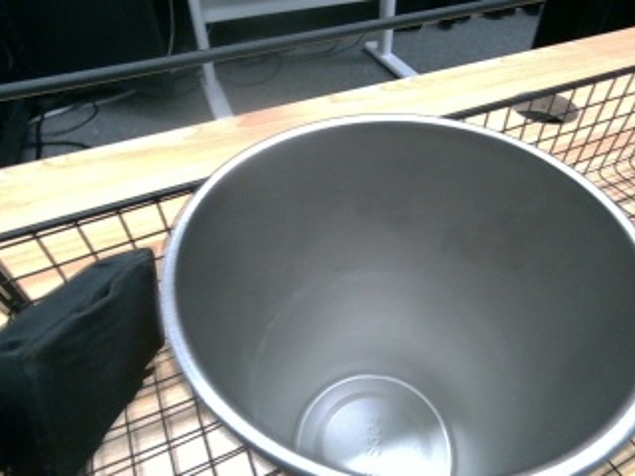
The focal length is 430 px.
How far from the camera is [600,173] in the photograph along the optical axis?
265mm

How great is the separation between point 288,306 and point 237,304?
2.6cm

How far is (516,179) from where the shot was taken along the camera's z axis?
0.325 feet

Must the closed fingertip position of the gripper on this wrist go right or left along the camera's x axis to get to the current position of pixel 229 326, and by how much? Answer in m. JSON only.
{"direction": "left", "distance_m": 0.032}

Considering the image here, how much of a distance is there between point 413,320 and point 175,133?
0.241 m

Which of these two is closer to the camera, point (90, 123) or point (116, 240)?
point (116, 240)

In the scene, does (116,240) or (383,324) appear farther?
(116,240)

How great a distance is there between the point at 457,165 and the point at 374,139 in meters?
0.022

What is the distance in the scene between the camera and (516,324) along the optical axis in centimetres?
10.8

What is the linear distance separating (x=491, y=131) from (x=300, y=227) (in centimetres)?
5.3

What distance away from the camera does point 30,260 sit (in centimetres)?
23.1

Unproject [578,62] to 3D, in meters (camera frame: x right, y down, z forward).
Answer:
(0.232, -0.156, 0.375)

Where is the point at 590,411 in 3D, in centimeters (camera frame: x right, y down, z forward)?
(4.5, 2.8, 6.9)

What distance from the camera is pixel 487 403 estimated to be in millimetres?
117

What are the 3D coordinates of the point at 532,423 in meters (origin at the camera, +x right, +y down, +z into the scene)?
(0.047, 0.041, 0.093)

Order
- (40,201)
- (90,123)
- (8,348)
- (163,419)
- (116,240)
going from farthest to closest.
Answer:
(90,123) → (40,201) → (116,240) → (163,419) → (8,348)

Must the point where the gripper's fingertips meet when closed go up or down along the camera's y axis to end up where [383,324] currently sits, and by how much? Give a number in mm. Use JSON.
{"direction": "down", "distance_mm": 21}

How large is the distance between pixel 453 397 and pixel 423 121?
0.083 meters

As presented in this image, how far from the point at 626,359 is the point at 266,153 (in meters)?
0.080

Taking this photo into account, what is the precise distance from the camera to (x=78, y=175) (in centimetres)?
28.2

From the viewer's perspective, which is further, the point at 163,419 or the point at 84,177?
the point at 84,177

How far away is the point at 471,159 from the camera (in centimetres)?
10.4

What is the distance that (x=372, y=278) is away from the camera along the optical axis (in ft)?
0.442

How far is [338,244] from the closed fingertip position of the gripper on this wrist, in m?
0.016

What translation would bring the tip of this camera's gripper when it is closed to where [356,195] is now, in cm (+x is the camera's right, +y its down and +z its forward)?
(-0.2, -1.9, 0.5)

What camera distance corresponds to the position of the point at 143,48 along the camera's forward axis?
1.333 metres

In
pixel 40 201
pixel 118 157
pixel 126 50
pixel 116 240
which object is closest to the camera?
pixel 116 240
